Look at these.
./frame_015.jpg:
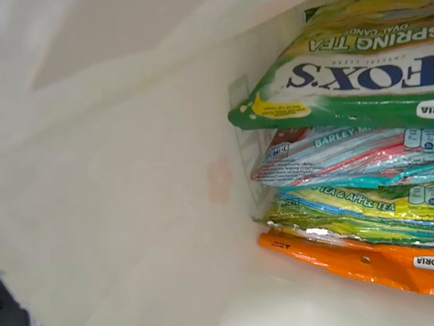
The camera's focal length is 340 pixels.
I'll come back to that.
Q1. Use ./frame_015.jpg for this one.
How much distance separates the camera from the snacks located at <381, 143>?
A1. ~16.7 cm

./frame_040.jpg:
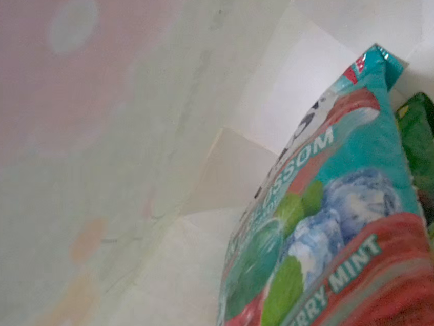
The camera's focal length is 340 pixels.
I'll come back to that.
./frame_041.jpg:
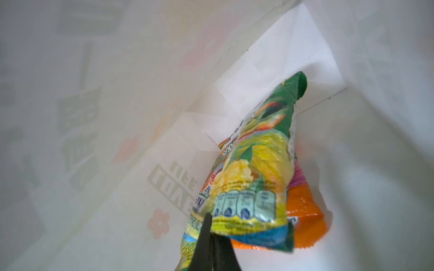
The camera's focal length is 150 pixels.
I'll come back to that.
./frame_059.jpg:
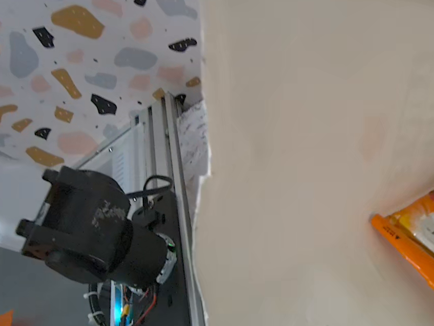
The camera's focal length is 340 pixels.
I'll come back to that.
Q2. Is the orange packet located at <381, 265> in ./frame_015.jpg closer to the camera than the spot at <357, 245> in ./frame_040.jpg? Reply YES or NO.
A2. NO

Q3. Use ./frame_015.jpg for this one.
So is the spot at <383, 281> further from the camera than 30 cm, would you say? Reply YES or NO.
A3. NO

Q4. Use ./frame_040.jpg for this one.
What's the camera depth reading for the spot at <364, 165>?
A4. ~10.1 cm

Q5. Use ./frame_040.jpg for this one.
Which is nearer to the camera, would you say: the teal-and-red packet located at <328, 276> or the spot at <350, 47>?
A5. The teal-and-red packet located at <328, 276>

